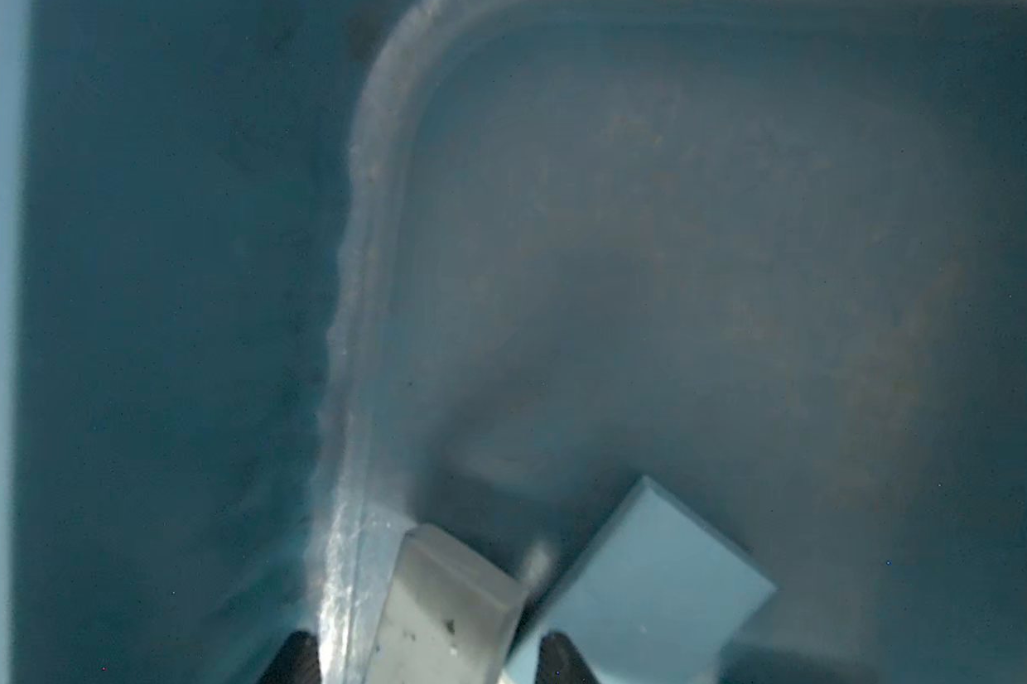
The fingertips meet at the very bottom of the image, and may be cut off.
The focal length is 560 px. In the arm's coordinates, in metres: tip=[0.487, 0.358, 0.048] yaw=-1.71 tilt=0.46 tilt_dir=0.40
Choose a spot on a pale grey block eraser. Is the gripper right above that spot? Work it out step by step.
Pale grey block eraser: at (440, 658)
Where the gripper would land: (449, 628)
Offset right in the image ≈ -0.002 m
Offset up in the image ≈ -0.006 m
Image right, in the arm's axes = (cos(yaw), sin(yaw)) = (cos(-1.71), sin(-1.71)) = (-0.139, -0.990)
Image up, in the arm's axes = (-sin(yaw), cos(yaw)) = (0.990, -0.139)
Move = offset right × image right + offset up × image up = -0.002 × (-0.139, -0.990) + (-0.006) × (0.990, -0.139) = (-0.006, 0.003) m
Goal = tip + move = (0.487, 0.358) + (-0.006, 0.003) = (0.481, 0.361) m
Length of the move = √((-0.006)² + 0.003²) = 0.007 m
Lined up (within 0.02 m)? 0.007 < 0.02, so yes
